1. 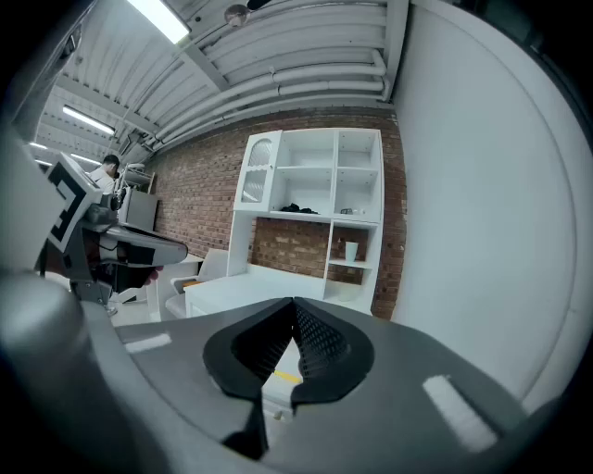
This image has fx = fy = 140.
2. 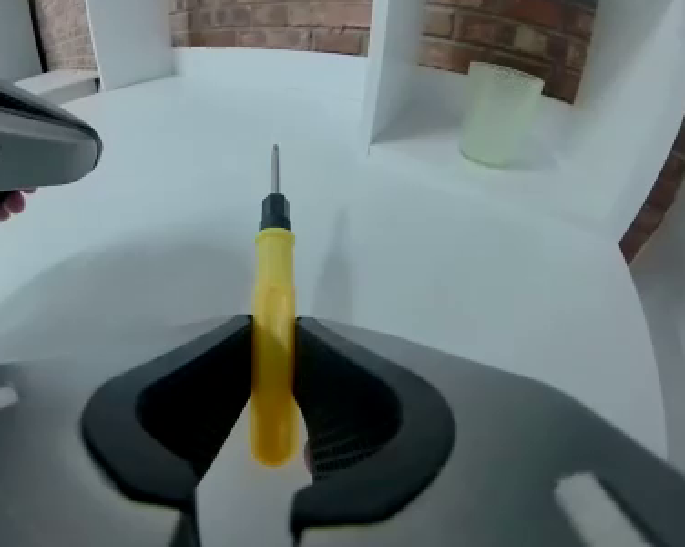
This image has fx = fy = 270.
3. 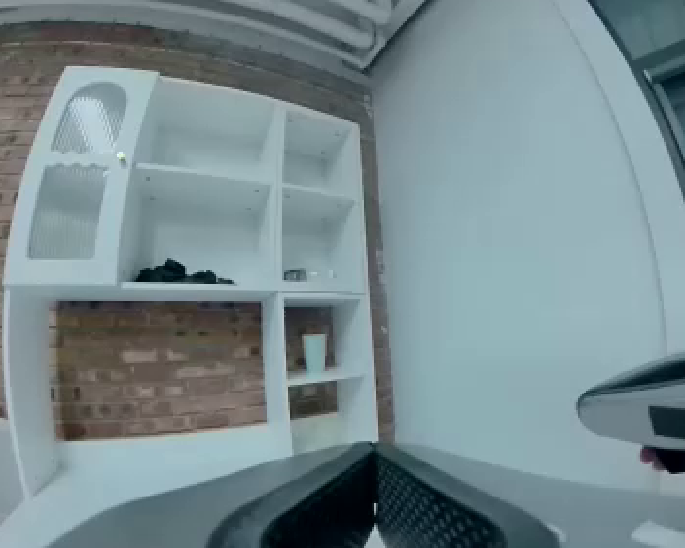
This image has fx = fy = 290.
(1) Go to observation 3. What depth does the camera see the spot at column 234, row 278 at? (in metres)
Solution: Roughly 1.006 metres.
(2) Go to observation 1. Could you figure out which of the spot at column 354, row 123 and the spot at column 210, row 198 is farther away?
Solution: The spot at column 210, row 198.
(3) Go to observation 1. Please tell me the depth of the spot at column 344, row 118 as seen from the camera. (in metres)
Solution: Roughly 1.160 metres.
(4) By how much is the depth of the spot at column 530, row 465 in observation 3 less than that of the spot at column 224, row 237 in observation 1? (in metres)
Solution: 0.688 metres.
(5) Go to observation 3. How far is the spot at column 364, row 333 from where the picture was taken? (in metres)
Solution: Roughly 0.932 metres.
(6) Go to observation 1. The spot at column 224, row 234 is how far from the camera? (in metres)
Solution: Roughly 1.395 metres.
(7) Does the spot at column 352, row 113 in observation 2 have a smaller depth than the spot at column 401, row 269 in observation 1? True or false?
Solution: True.
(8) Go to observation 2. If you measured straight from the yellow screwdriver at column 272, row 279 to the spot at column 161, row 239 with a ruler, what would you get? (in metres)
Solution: Roughly 0.111 metres.
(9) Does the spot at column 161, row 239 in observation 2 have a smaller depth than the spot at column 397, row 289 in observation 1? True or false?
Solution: True.
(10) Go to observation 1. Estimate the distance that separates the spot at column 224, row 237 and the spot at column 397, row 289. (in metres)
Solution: Roughly 1.696 metres.
